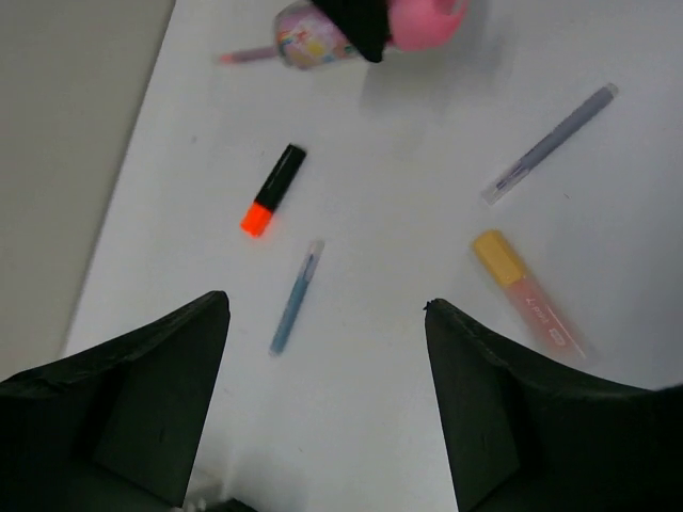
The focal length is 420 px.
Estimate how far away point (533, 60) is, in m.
0.341
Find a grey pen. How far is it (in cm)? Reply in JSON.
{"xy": [591, 107], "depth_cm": 30.5}
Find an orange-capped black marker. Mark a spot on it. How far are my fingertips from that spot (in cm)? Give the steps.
Where the fingertips would meet: at (324, 306), depth ≈ 14.9 cm
Orange-capped black marker: at (271, 194), depth ≈ 43.6 cm
Forward = object depth − fingertip depth = 43.6 − 14.9 = 28.7 cm
Right of the fingertips ≈ -6.7 cm
Down from the fingertips ≈ -8.4 cm
Straight-line distance = √(forward² + right² + down²) = √(28.7² + (-6.7)² + (-8.4)²) = 30.6 cm
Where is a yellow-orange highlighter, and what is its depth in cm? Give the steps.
Position in the image: (496, 255)
Edge pixels: (482, 235), (574, 362)
Apparent size = √((574 − 482)² + (362 − 235)²) = 157 px
Physical size ≈ 10.9 cm
Depth = focal length × physical size ÷ apparent size = 420 × 10.9 ÷ 157 = 29.2 cm
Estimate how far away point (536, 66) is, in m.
0.339
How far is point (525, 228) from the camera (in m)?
0.319
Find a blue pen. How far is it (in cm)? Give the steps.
Position in the image: (314, 253)
Edge pixels: (274, 355), (319, 240)
Apparent size = √((319 − 274)² + (355 − 240)²) = 123 px
Physical size ≈ 12.0 cm
Depth = focal length × physical size ÷ apparent size = 420 × 12.0 ÷ 123 = 41.0 cm
